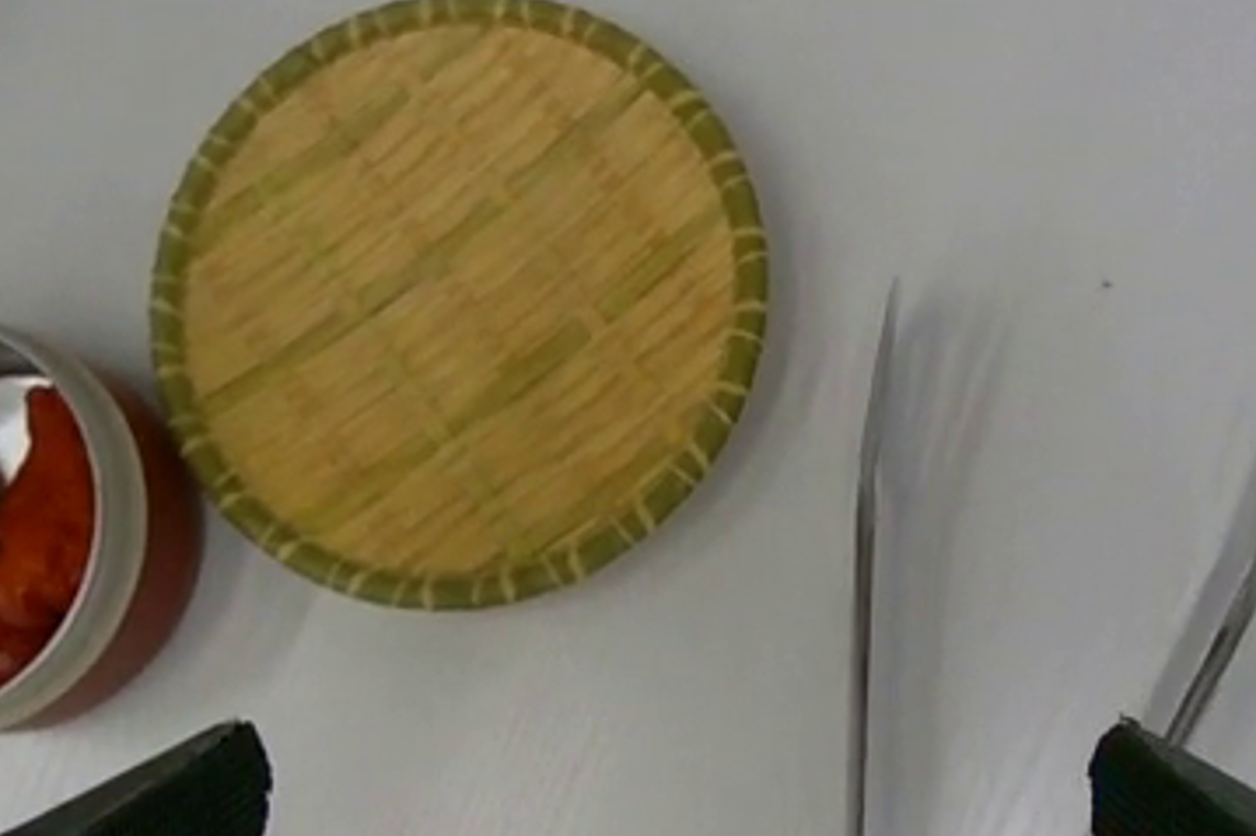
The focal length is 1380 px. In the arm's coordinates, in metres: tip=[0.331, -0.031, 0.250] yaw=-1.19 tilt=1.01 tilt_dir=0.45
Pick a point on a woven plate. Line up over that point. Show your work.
Woven plate: at (460, 285)
Spot straight below the gripper: (760, 760)
Error right in the picture ≈ -0.088 m
Error up in the picture ≈ 0.136 m
Picture right, in the arm's axes = (cos(yaw), sin(yaw)) = (cos(-1.19), sin(-1.19)) = (0.372, -0.928)
Picture up, in the arm's axes = (-sin(yaw), cos(yaw)) = (0.928, 0.372)
Move = error right × picture right + error up × picture up = -0.088 × (0.372, -0.928) + 0.136 × (0.928, 0.372) = (0.093, 0.132) m
New position = tip + move = (0.331, -0.031) + (0.093, 0.132) = (0.424, 0.101) m
Distance to move = √(0.093² + 0.132²) = 0.161 m
Lined up before the move (within 0.02 m)? 0.161 ≥ 0.02, so no
